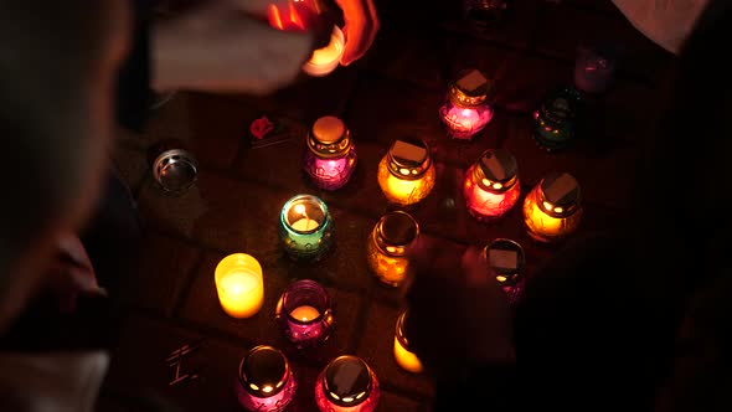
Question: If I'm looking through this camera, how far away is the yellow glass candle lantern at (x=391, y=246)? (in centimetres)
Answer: 143.2

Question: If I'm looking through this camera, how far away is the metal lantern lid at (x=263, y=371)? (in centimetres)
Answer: 137.1

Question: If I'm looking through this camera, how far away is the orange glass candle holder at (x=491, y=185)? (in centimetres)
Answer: 149.0

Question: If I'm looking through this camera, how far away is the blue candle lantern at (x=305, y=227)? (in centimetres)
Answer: 147.4

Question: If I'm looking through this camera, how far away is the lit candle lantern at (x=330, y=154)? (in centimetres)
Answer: 150.2

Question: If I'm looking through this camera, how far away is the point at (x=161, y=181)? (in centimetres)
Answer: 156.1

